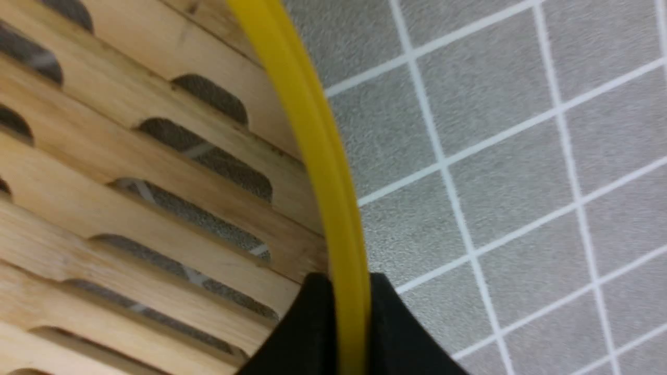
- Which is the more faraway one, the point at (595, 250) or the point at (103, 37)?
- The point at (595, 250)
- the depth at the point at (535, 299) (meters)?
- 0.190 metres
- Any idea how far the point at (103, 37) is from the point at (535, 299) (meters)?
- 0.175 metres
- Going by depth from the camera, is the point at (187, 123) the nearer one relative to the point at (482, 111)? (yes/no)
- Yes
